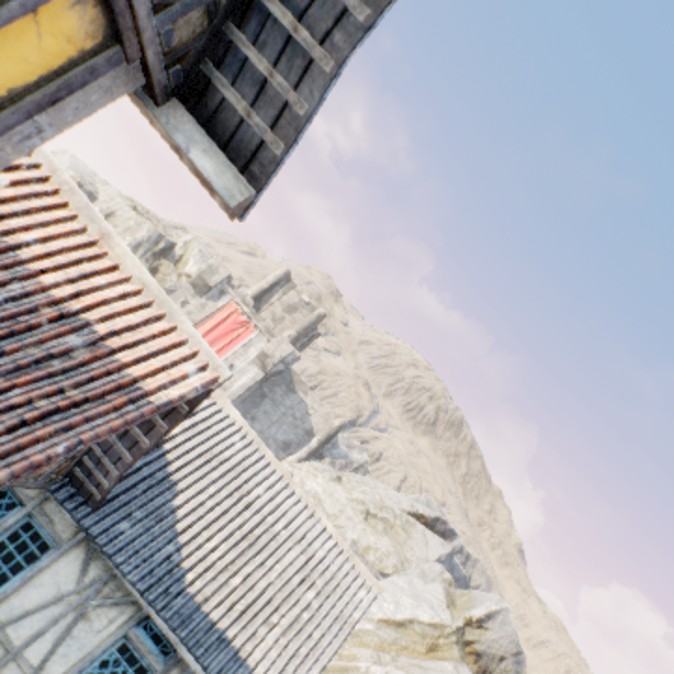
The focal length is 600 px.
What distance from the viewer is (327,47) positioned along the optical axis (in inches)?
181

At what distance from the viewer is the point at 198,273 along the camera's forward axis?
45.2 metres

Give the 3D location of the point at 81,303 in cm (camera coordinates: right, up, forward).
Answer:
(-299, 35, 707)

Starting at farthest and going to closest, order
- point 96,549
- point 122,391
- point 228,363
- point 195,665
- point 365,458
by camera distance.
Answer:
point 365,458, point 228,363, point 96,549, point 195,665, point 122,391

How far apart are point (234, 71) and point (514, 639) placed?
110 ft

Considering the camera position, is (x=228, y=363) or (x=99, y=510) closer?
(x=99, y=510)

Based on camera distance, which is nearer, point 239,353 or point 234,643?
point 234,643

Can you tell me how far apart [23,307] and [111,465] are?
302 centimetres

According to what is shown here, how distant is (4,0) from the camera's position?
361 cm

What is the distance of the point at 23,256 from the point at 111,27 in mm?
3616

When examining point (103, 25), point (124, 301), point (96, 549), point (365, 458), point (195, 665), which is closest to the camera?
point (103, 25)

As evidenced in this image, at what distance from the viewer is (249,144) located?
5.06 metres

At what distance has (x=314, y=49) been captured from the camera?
182 inches

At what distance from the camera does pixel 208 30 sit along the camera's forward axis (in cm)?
490

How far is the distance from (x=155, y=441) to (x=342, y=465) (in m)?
39.1

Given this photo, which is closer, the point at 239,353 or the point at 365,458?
the point at 239,353

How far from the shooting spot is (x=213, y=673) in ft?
28.1

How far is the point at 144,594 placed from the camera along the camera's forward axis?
28.8 feet

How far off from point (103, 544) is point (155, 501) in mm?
1231

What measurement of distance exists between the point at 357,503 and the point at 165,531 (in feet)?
108

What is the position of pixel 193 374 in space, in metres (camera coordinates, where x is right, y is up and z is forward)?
(-1.79, -0.50, 7.40)

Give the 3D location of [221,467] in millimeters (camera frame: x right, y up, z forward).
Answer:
(-2206, -2531, 11154)

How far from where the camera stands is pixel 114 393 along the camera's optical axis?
6641 mm
